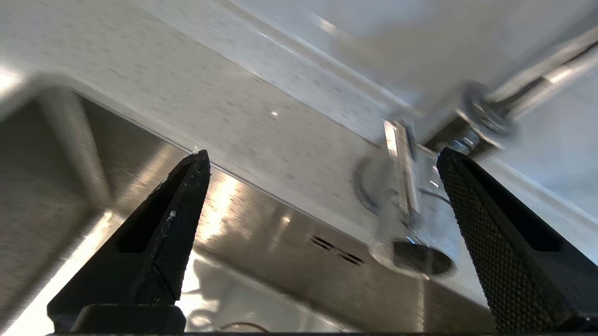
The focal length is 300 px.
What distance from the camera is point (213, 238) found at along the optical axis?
1.123 feet

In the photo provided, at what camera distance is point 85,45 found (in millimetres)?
185

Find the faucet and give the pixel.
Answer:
(411, 205)

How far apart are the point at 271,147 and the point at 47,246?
293mm

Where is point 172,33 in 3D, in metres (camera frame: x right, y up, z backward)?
(-0.087, 0.097, -0.214)

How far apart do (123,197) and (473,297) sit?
361mm

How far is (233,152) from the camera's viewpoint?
20.4cm

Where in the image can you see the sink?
(280, 233)

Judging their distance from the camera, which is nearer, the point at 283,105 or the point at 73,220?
the point at 283,105

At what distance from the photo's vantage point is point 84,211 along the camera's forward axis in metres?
0.358

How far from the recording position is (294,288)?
0.375m

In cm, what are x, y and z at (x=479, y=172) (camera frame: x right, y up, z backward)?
(5.7, 0.0, -9.5)

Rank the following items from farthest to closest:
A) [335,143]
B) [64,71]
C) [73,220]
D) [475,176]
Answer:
[73,220] → [335,143] → [64,71] → [475,176]

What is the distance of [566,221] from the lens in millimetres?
269

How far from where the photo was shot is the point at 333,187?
9.00 inches

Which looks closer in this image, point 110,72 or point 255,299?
point 110,72

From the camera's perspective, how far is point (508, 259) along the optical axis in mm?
72

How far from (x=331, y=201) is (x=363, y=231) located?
0.108 ft

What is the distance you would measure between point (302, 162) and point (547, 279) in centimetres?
17.0
